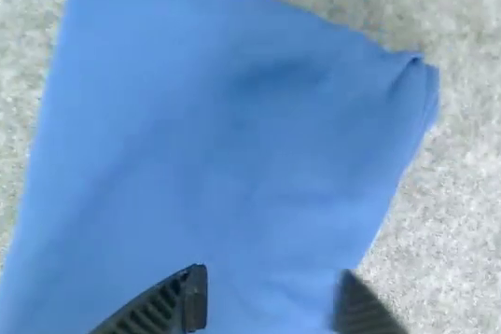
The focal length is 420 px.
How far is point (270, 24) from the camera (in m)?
0.17
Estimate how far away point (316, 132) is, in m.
0.18
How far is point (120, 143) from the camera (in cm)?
16.9
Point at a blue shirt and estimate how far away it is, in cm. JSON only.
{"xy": [220, 163], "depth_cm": 17.6}
